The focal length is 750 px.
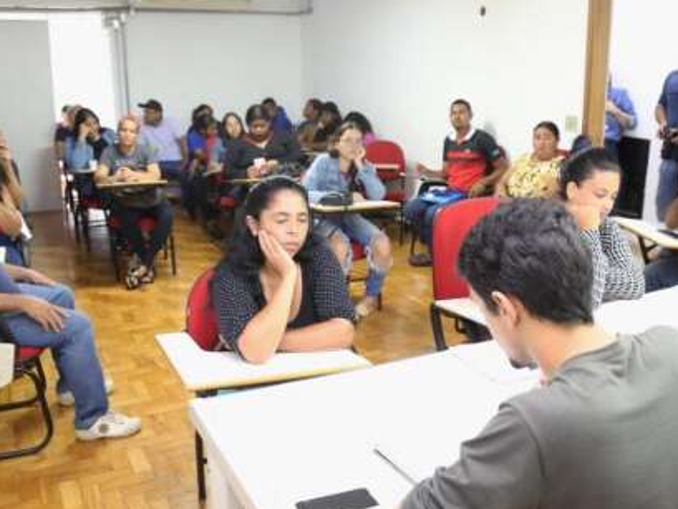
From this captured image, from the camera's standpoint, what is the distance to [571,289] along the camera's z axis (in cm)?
109

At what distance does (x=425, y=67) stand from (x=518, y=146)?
5.69 feet

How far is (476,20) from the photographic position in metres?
6.59

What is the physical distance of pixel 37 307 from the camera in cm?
304

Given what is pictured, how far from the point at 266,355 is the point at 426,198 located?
4.33 m

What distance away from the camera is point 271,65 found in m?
10.1

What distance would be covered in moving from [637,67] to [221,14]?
5242mm

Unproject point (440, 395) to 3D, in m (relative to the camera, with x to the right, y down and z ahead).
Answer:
(0.25, 0.35, 1.85)

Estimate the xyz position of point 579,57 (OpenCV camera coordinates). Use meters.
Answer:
(1.77, -1.45, 5.47)

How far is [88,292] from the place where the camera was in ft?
18.2

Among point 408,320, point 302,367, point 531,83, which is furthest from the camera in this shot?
point 531,83

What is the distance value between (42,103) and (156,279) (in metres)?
4.17

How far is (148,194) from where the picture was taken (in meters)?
6.00

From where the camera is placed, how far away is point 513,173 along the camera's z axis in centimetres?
571

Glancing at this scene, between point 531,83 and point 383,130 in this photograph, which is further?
point 383,130

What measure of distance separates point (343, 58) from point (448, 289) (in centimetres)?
680

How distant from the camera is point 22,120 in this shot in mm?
8908

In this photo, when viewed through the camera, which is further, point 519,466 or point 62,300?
point 62,300

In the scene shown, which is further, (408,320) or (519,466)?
(408,320)

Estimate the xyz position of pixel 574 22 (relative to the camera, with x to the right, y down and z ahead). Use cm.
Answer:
(174, -171, 550)

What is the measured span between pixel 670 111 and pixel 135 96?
20.7 feet

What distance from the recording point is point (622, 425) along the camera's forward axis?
100 centimetres

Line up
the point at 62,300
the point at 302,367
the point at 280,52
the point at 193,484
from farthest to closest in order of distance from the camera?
the point at 280,52 → the point at 62,300 → the point at 193,484 → the point at 302,367
